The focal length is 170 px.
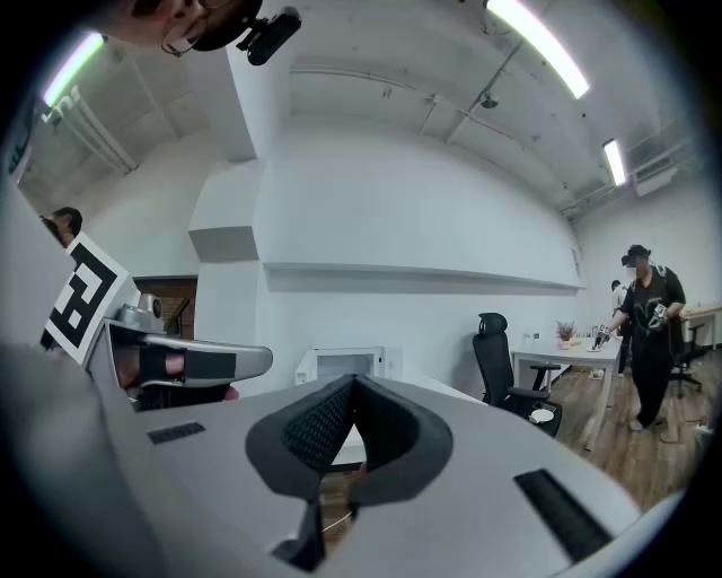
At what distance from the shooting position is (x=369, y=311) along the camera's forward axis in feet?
3.633

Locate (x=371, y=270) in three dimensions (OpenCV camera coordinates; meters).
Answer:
(0.075, -0.114, 1.124)

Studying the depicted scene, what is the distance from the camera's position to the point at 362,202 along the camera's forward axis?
1.068 meters

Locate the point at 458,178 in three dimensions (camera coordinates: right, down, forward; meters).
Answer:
(0.939, -1.040, 1.339)

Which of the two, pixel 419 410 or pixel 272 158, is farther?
pixel 272 158

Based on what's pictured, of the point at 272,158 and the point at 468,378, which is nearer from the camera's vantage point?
the point at 272,158

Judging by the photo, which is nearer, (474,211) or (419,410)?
(419,410)

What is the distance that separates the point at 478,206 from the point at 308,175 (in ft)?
4.910

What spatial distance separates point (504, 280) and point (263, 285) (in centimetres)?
202.0

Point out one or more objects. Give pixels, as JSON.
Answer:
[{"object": "microwave", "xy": [337, 365]}]

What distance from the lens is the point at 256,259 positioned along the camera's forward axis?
851 millimetres

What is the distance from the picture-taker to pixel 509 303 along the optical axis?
4.476 ft

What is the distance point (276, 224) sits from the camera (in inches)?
36.74

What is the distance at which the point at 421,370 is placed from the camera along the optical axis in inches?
43.21

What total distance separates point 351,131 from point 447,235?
48.31 inches

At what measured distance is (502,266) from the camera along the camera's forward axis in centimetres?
123.5

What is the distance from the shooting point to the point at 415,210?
1144mm

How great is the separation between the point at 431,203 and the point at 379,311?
36.02 inches
